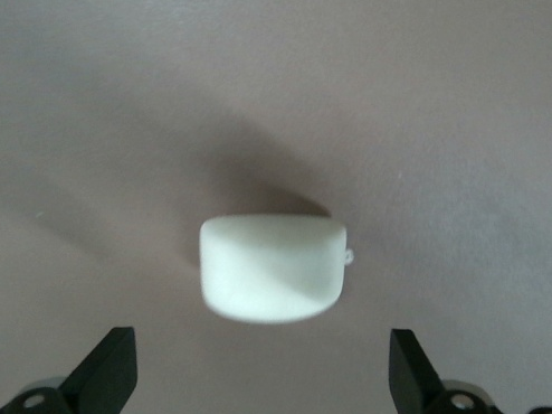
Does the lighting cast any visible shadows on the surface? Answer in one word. Yes
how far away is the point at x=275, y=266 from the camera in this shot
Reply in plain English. The point at x=275, y=266 is at a depth of 17.6 cm.
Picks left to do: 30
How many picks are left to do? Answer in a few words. 30 picks
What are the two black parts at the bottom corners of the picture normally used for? picking up and holding things
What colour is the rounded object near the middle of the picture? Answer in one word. White
